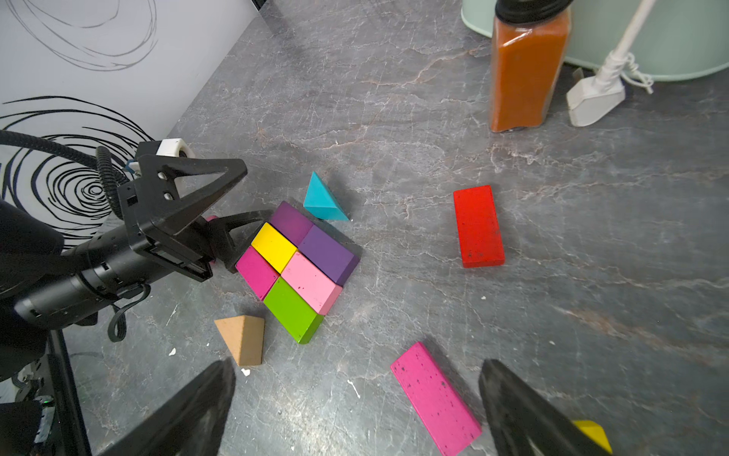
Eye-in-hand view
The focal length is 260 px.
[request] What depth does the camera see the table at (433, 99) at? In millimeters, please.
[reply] About 285 millimetres
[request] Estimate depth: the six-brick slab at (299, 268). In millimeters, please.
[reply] About 254 millimetres
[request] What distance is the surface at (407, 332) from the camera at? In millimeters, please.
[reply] About 208 millimetres
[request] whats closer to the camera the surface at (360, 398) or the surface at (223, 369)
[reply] The surface at (223, 369)
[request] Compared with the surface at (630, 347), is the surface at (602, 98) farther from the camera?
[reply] Yes
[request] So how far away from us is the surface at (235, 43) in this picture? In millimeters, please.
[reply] About 615 millimetres
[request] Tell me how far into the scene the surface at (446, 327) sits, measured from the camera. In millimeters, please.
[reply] About 198 millimetres
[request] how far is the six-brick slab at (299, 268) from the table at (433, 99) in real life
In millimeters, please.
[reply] About 225 millimetres
